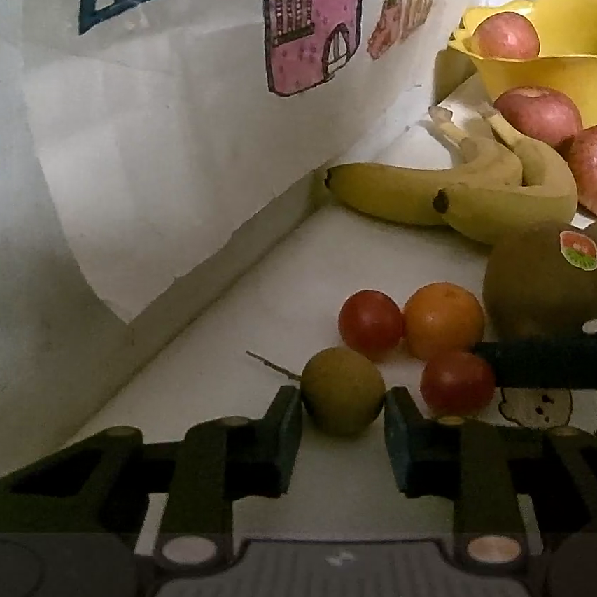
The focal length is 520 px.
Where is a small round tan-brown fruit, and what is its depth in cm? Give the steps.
Pixel: (343, 383)
Endpoints: (310, 359), (372, 421)
Size in the image = √((372 − 310)² + (421 − 359)²) = 88 px
Real size ≈ 2.8 cm
Depth = focal length × real size ÷ size in the image = 520 × 2.8 ÷ 88 = 16.5 cm
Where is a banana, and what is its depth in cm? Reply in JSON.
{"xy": [381, 190], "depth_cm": 25.6}
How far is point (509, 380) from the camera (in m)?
0.17
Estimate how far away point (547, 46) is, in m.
0.47
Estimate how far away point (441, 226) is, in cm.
27.4
